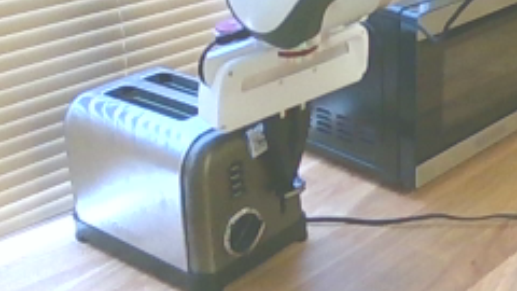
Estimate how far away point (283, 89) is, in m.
0.88
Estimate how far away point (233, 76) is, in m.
0.83
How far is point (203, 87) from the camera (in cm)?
83.7
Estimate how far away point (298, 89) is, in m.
0.90
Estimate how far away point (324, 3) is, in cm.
66.5
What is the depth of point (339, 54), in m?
0.92
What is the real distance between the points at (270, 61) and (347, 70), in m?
0.11
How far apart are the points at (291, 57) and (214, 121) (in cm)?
9.9
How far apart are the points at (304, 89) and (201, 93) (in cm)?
11.3
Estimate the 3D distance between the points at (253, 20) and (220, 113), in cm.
16.3
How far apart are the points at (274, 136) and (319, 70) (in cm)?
8.7
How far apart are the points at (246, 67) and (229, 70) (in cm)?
2.0
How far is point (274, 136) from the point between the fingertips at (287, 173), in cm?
6.0
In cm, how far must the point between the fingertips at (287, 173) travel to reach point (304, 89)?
11.2
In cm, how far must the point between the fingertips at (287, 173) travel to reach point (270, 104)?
11.5
